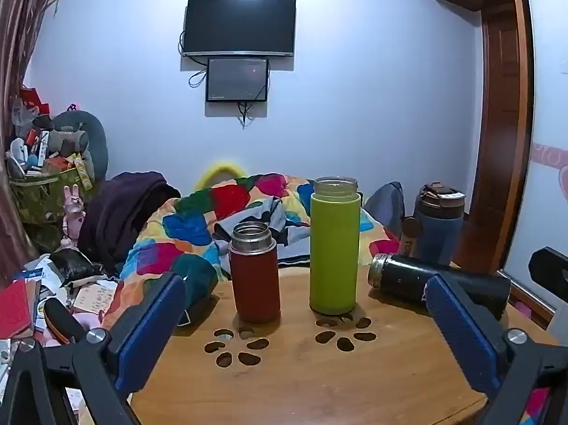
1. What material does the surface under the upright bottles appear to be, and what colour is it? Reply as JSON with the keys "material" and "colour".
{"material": "wood", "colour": "light brown"}
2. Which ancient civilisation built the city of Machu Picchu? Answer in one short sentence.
The Inca built Machu Picchu.
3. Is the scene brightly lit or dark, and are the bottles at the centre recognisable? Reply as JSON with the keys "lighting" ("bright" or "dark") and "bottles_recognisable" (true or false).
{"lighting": "bright", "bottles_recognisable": true}
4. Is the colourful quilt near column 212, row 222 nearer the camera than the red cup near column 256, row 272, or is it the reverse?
the red cup
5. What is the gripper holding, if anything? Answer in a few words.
Nothing
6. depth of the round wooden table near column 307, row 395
roughly 23.4 cm
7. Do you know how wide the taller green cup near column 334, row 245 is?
roughly 6.1 cm
